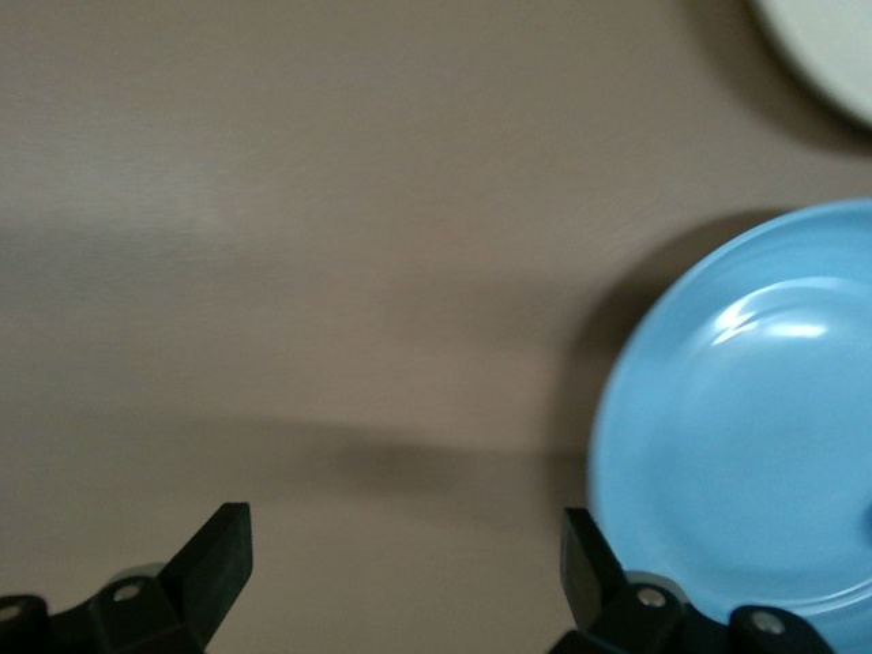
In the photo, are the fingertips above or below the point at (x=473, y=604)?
above

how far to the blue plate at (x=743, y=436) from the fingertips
0.155 meters

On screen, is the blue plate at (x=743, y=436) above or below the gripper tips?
above

